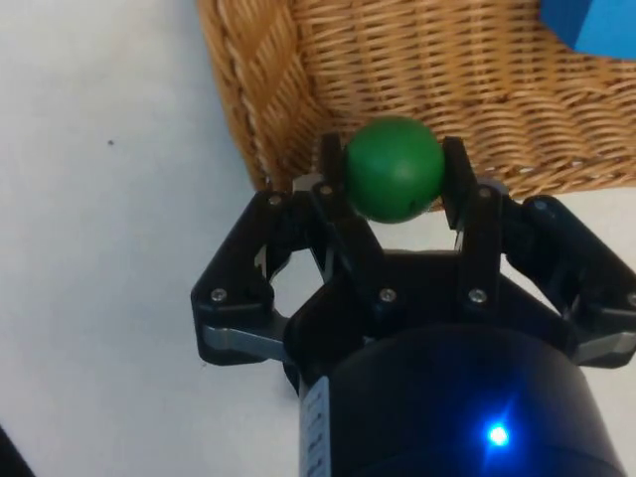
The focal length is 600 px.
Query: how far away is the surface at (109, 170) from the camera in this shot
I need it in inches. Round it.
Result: about 14 inches
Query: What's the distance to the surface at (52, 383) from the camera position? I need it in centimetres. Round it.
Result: about 46 centimetres
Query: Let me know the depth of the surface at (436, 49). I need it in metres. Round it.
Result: about 0.29 metres
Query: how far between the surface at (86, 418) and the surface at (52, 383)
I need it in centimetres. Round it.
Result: about 5 centimetres
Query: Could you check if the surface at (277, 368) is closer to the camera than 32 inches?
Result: yes
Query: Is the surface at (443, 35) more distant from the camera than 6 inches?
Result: yes
